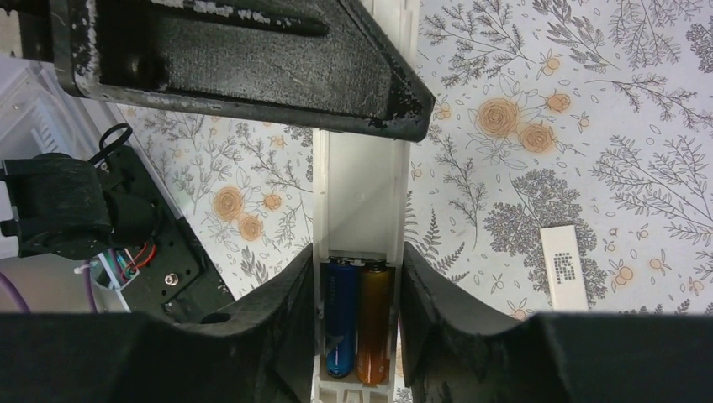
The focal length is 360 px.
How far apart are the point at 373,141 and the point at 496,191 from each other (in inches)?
10.46

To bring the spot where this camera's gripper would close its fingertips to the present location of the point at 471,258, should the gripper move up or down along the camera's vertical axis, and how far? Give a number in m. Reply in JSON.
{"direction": "down", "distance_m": 0.032}

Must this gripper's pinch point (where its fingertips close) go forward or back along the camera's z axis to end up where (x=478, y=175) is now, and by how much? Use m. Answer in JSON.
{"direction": "forward", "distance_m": 0.202}

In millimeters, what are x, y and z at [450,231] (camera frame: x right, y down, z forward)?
(87, 25, 353)

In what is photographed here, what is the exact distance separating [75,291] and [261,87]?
0.51m

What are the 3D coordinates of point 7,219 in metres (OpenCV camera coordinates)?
(-0.275, 0.011, 0.281)

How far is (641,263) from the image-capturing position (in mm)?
311

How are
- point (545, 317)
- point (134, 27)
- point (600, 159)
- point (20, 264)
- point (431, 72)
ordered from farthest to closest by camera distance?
1. point (20, 264)
2. point (431, 72)
3. point (600, 159)
4. point (134, 27)
5. point (545, 317)

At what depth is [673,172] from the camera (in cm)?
31.1

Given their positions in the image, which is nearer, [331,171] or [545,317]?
[545,317]

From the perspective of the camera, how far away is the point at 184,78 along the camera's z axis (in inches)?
3.56

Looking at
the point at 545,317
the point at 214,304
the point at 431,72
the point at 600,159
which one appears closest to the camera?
the point at 545,317

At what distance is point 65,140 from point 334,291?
54.6 cm

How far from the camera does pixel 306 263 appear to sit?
0.12 m

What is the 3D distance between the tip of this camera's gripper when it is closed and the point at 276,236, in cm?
26.4

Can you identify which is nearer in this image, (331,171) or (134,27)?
(134,27)

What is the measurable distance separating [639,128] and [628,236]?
0.320ft

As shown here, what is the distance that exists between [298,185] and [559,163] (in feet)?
0.85

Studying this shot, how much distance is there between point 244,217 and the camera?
40.9 cm

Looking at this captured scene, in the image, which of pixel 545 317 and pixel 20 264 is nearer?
pixel 545 317

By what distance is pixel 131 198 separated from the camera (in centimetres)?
40.0

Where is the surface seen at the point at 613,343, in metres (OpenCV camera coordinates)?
(0.022, 0.012, 0.032)

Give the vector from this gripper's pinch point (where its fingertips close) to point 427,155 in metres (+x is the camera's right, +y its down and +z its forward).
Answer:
(0.069, -0.068, 0.216)

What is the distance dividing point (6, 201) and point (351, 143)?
12.79 inches

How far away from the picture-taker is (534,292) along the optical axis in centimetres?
32.9

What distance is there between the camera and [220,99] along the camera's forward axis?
89 mm

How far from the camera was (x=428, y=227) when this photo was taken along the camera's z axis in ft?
1.18
